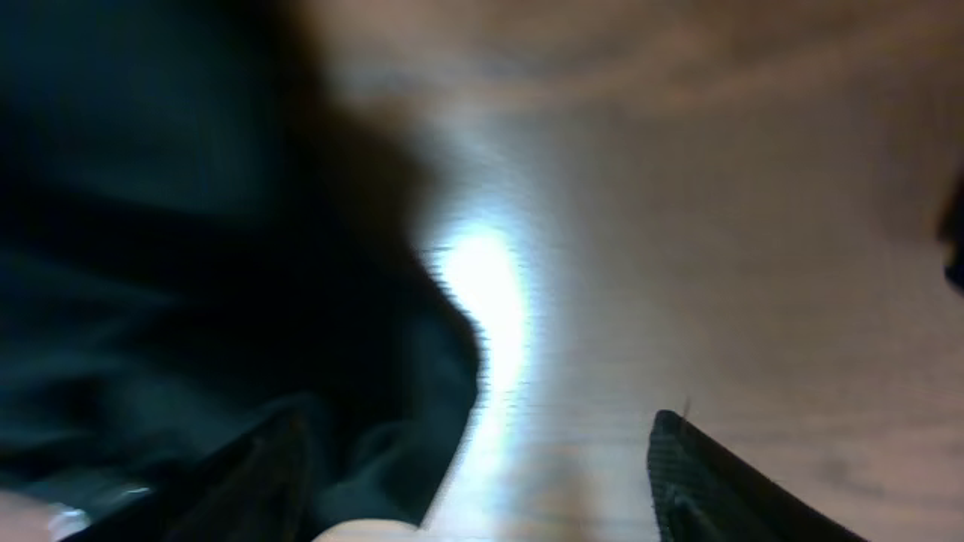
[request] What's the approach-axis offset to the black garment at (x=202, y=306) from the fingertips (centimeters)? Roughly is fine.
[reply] 9
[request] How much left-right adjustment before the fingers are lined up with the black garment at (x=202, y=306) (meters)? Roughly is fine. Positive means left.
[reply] +0.10
